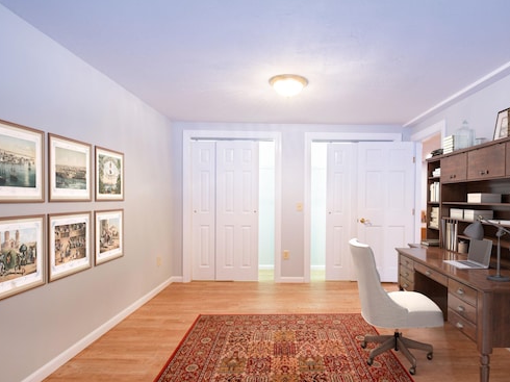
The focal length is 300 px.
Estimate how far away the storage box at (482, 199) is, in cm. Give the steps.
Edges: (466, 198), (501, 198)
Real size ≈ 30.8 cm
Size in pixels = 501 - 466 = 35 px
Distance from the camera = focal length · real size / size in pixels = 300 · 30.8 / 35 = 264.0 cm
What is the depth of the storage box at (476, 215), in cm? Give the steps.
Edges: (463, 215), (493, 215)
Real size ≈ 27.5 cm
Size in pixels = 493 - 463 = 30 px
Distance from the camera = focal length · real size / size in pixels = 300 · 27.5 / 30 = 275.0 cm
